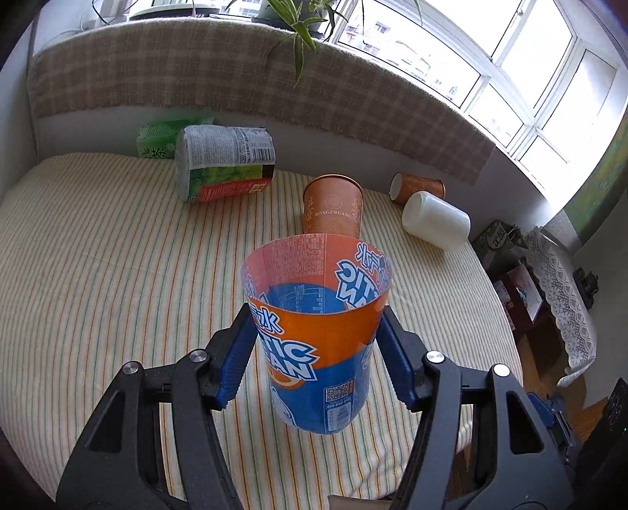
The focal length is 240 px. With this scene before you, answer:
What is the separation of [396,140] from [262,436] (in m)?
0.45

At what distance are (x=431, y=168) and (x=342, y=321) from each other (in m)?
0.47

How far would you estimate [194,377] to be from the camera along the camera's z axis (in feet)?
0.21

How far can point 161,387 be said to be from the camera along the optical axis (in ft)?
0.21

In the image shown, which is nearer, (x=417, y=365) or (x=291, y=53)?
(x=417, y=365)

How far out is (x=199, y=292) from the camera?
0.632 ft

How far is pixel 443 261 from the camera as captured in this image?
35.8cm

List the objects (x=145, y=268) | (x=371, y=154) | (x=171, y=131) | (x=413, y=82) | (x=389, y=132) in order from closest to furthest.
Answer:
(x=145, y=268) → (x=171, y=131) → (x=413, y=82) → (x=389, y=132) → (x=371, y=154)

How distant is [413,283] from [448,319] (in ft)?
0.24

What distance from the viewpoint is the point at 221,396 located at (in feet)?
0.22

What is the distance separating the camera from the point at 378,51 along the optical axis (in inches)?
32.41

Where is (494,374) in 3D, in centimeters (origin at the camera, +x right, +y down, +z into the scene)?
(6.5, 4.5, 6.0)

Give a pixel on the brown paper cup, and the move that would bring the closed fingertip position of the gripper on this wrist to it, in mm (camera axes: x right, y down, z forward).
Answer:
(333,210), offset (19, -72, 103)

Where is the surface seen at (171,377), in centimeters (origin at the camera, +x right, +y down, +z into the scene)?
(-5.2, 4.7, 6.8)

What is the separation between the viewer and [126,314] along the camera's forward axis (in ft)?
0.50

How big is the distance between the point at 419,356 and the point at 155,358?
180 mm

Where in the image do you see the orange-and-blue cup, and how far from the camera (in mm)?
(318, 345), 86 mm

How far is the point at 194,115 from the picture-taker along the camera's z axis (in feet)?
0.91

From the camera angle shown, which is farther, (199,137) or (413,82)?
(413,82)
